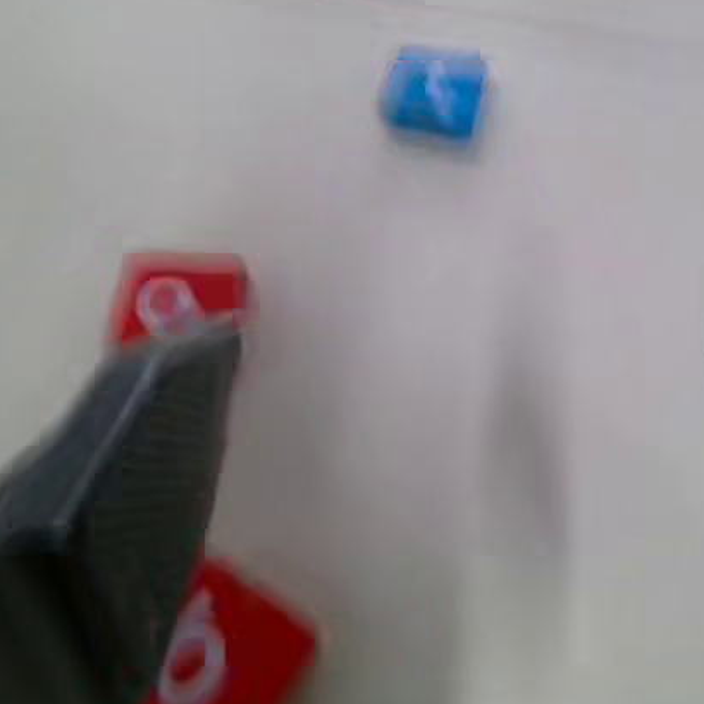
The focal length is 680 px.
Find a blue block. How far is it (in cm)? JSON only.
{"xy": [434, 88], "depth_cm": 21.0}
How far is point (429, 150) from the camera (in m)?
0.205
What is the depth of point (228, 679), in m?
0.115
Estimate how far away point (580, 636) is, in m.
0.134
